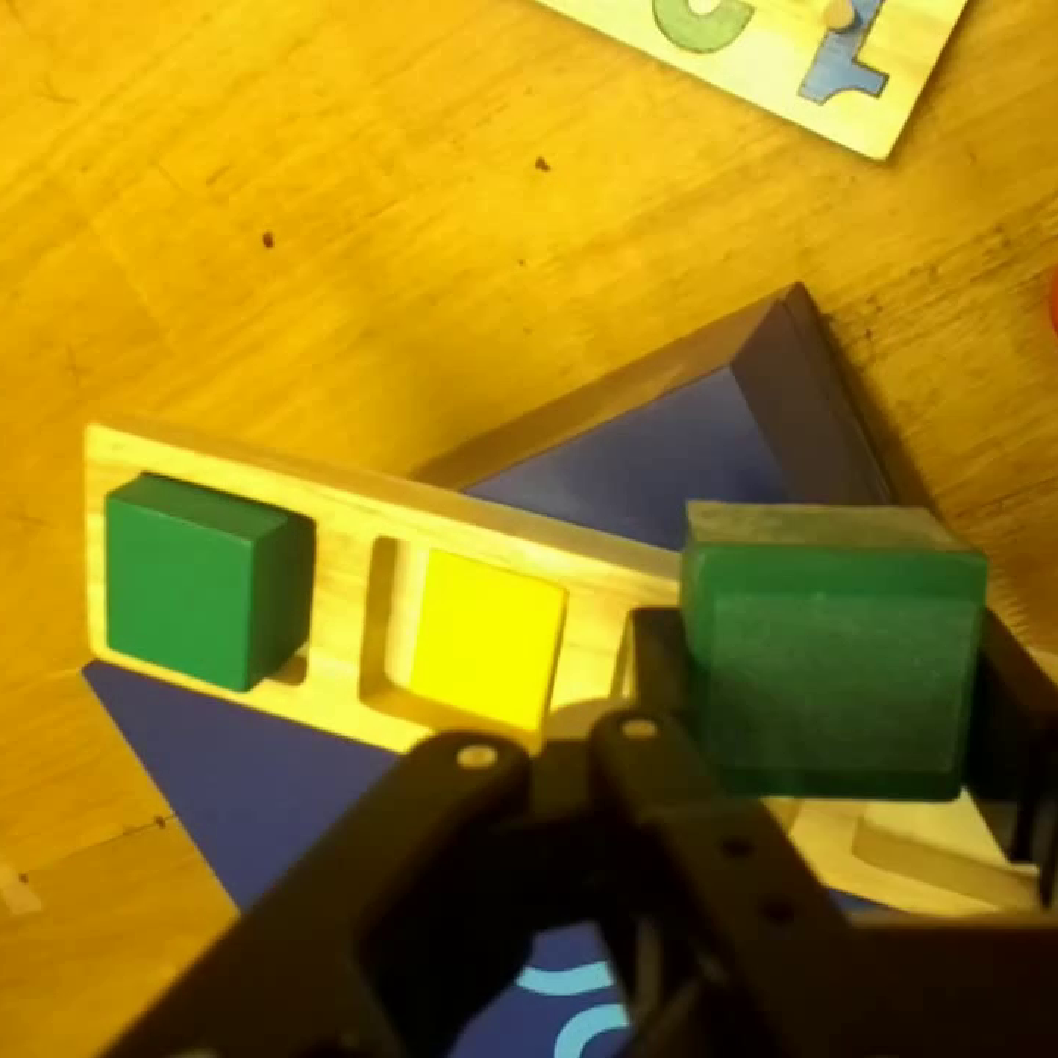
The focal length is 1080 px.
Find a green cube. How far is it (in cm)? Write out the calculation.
Pixel: (209, 553)
Opposite edges: (108, 558), (307, 613)
Apparent size = sqrt((307 - 108)^2 + (613 - 558)^2) = 206 px
Real size ≈ 3.8 cm
Distance from the camera = focal length * real size / apparent size = 1080 * 3.8 / 206 = 19.9 cm
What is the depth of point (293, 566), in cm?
20.7
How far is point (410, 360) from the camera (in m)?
0.336
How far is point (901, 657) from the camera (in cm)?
15.1
